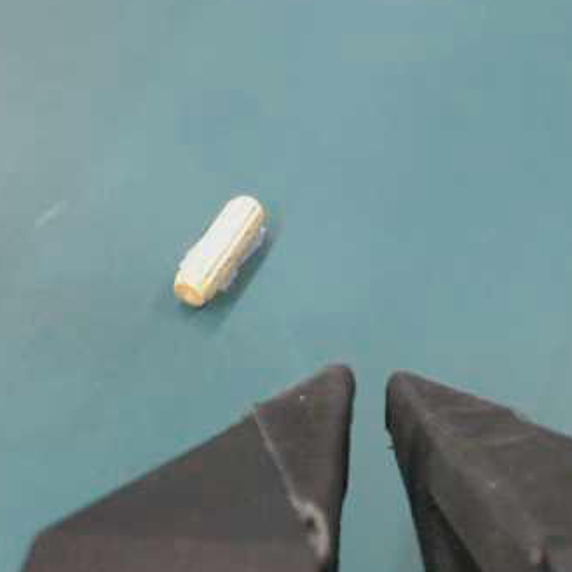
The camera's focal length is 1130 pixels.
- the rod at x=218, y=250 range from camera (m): 0.22
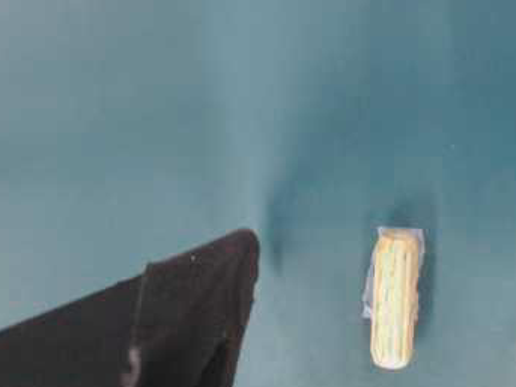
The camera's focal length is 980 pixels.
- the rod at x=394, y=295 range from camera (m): 0.15
